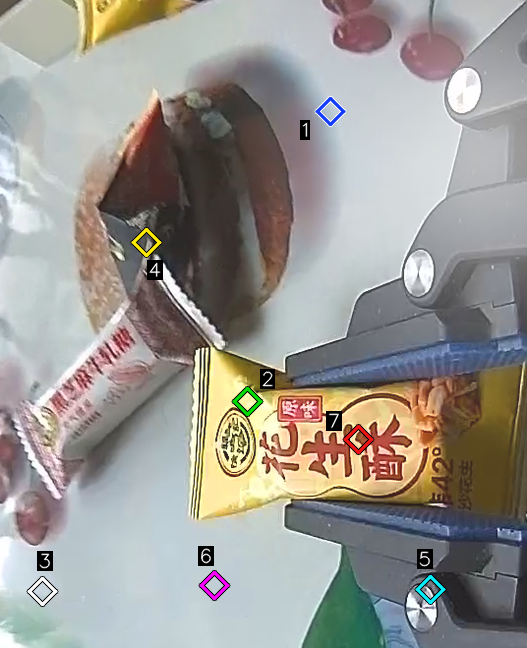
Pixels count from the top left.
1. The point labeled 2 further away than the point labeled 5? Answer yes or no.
Yes
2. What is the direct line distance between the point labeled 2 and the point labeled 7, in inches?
Roughly 1.1 inches
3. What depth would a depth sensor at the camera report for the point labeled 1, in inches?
Roughly 6.9 inches
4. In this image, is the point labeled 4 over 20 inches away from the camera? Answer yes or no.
No
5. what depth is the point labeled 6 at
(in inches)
Roughly 5.9 inches
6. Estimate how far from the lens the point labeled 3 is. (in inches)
Roughly 7.0 inches
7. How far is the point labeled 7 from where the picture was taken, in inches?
Roughly 4.1 inches
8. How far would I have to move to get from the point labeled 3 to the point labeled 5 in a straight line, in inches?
Roughly 5.9 inches
